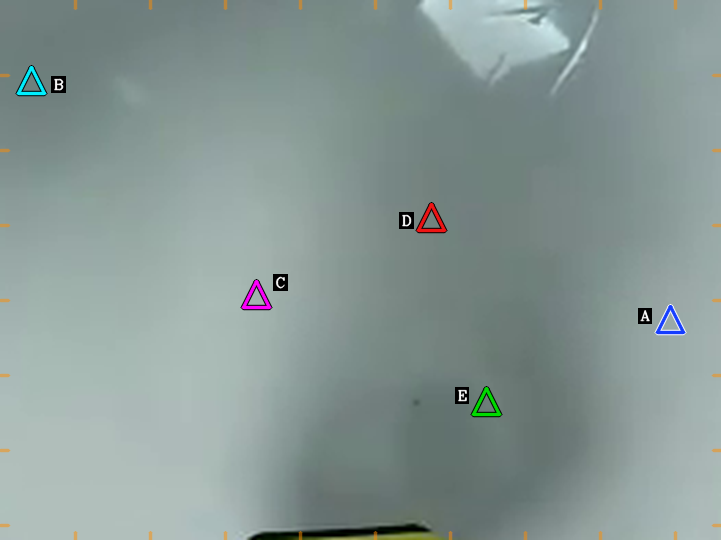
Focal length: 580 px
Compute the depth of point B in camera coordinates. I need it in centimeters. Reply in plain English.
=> From where the picture was taken, point B is about 20.5 centimeters away.
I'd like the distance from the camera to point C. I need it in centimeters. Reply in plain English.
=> Relative to the camera, point C sits at a depth of 17.9 centimeters.
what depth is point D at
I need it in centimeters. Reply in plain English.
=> The distance between the camera and point D comes out to 19.0 centimeters.
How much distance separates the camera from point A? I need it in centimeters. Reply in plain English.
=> The z-distance from the camera to point A is 18.5 centimeters.
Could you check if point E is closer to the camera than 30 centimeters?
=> yes
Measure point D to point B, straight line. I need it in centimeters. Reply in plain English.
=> distance from point D to point B is roughly 17.0 centimeters
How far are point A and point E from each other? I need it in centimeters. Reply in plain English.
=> In the real scene, point A and point E are separated by 7.7 centimeters, point to point.
